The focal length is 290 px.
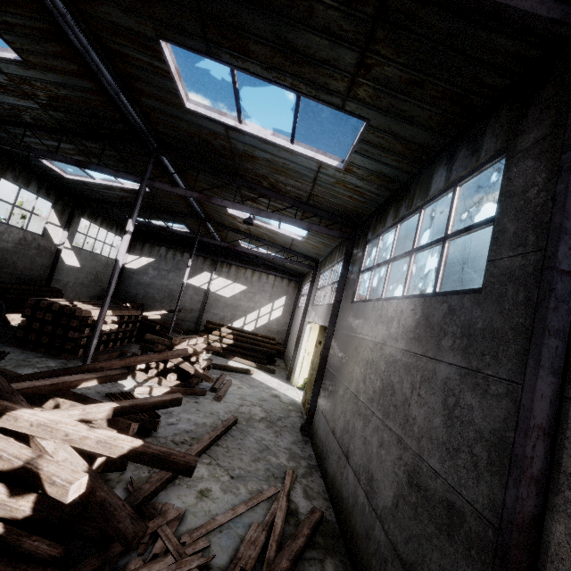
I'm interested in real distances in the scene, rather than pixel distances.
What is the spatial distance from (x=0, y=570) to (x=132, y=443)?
5.73 ft

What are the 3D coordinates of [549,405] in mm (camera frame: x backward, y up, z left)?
(-2369, -996, -2188)

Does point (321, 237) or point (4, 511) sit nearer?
point (4, 511)

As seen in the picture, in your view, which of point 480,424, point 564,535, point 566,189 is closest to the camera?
point 564,535

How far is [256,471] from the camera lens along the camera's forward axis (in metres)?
7.11

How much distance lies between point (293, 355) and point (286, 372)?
2934 millimetres

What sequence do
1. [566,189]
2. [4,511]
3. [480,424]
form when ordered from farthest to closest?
[4,511]
[480,424]
[566,189]

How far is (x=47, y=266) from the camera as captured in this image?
1727cm

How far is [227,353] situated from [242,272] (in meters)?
8.26

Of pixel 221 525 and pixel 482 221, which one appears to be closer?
pixel 482 221

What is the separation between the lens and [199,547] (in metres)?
4.50

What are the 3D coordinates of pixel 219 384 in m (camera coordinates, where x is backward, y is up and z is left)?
(-12.61, -4.39, 2.94)

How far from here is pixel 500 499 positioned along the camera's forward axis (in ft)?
8.74

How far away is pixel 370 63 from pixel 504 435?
534 centimetres

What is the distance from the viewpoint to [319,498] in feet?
21.9

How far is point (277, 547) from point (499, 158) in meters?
7.07

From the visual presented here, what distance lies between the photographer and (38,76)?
776 centimetres

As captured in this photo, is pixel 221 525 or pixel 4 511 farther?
pixel 221 525

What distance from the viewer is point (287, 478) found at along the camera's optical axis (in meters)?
6.96

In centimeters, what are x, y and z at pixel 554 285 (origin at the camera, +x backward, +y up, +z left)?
(-246, 0, -232)

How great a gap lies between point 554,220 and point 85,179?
61.1 feet

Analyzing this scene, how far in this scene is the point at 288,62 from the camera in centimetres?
506

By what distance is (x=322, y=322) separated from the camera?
41.8ft
